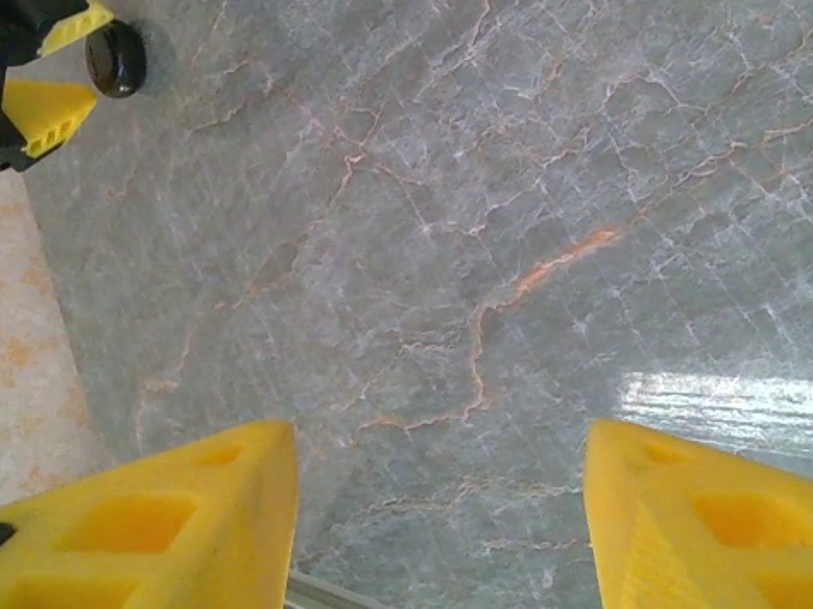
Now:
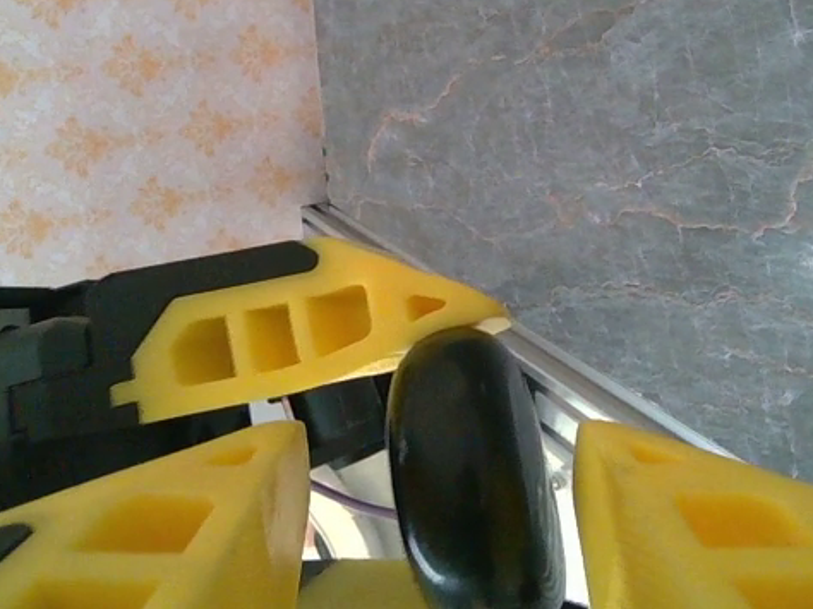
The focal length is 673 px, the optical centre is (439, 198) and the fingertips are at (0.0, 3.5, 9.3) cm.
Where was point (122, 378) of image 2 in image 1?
out of view
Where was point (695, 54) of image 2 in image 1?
[363, 263]
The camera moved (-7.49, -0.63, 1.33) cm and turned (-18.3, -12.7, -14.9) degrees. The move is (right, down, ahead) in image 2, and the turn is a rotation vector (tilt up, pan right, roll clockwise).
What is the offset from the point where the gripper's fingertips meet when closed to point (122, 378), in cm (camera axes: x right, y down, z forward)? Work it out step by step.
Match in image 1: out of view, so can't triangulate
Depth ≈ 11.2 cm
Right of the camera = (x - centre x) · depth / focal length = (122 - 439) · 11.2 / 673 = -5.3 cm
Down from the camera = (y - centre y) · depth / focal length = (378 - 198) · 11.2 / 673 = 3.0 cm
Offset = (right, down, depth) - fingertips = (-5.3, 3.0, 11.2) - (0.0, 3.5, 9.3) = (-5.3, -0.5, 1.9) cm
Between the fingers? no
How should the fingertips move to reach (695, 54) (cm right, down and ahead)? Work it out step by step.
Match in image 1: (363, 263)
Lens distortion: small
With the camera's turn undone = (363, 263) rotated by (18.3, 12.7, 14.9) degrees = (527, 44)
Disparity in x = 527 - 695 = -168 px
Pixels from centre = 527 - 439 = 88 px
Depth = (focal length · move right - pixels from centre · move ahead) / disparity = (673 · (-7.49) - 88 · 1.33) / (-168) = (-5040.77 - 117.04) / (-168) = -5157.81 / (-168) = 30.7 cm
Right of the camera = (x - centre x) · depth / focal length = (695 - 439) · 30.7 / 673 = 11.7 cm
Down from the camera = (y - centre y) · depth / focal length = (54 - 198) · 30.7 / 673 = -6.6 cm
Offset = (right, down, depth) - fingertips = (11.7, -6.6, 30.7) - (0.0, 3.5, 9.3) = (11.7, -10.1, 21.4) cm
Between the fingers? no
